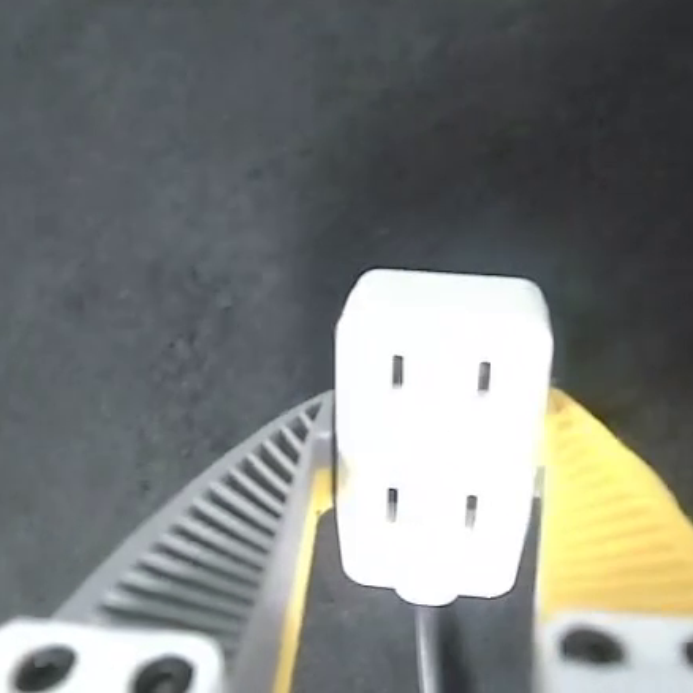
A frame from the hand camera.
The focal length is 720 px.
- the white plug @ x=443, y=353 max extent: 55 mm
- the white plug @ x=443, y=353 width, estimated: 31 mm
